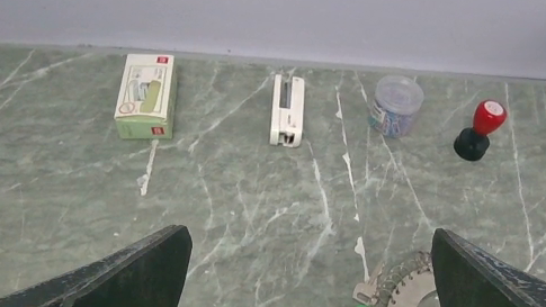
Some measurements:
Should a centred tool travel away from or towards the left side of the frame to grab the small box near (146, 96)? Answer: Towards
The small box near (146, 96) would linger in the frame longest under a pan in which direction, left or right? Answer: Left
